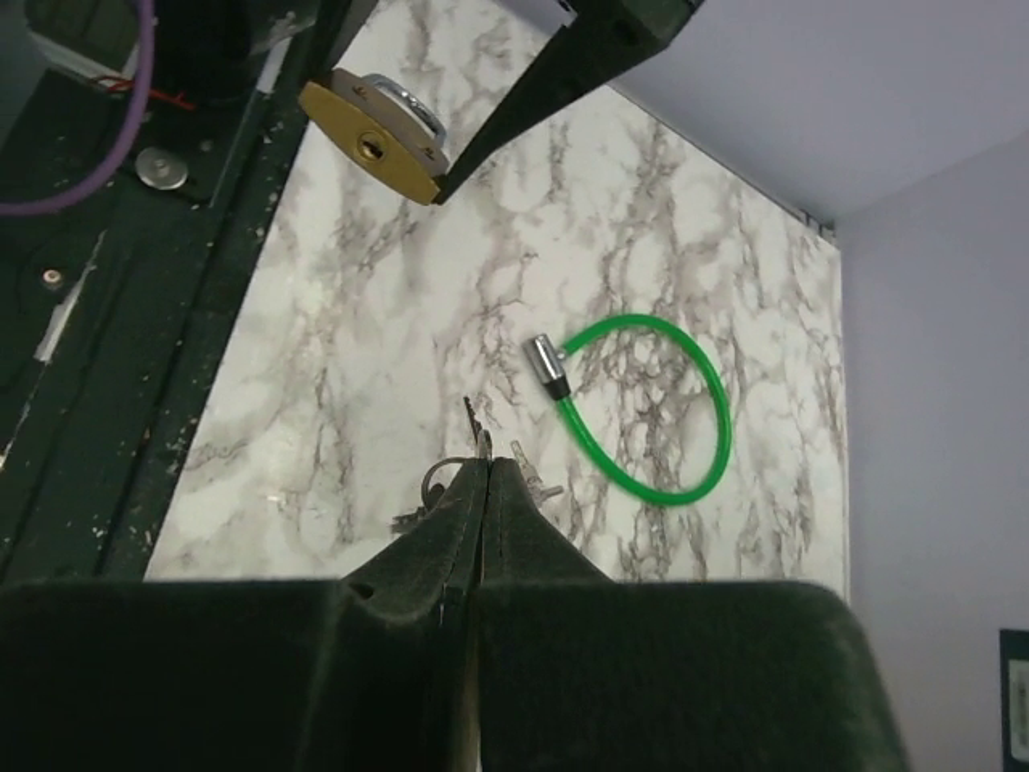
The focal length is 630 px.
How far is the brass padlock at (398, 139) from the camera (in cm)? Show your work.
True size: about 5.3 cm
Opposite edges: (322, 77), (442, 176)
Size in pixels = sqrt((442 - 322)^2 + (176 - 77)^2) = 156 px
Depth = focal length * true size / size in pixels = 630 * 5.3 / 156 = 21.4 cm
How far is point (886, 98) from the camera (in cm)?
71.8
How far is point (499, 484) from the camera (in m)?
0.123
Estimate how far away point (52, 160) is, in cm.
38.9
